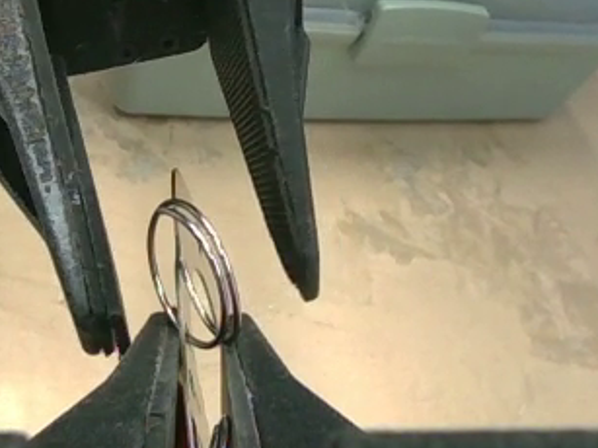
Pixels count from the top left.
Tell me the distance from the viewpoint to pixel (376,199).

0.641 meters

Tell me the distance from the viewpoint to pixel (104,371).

0.485 meters

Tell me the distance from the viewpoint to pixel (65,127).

0.136 meters

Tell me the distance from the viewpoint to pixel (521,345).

0.600 meters

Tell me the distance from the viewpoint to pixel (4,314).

0.485 meters

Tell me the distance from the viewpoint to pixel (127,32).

0.186 meters

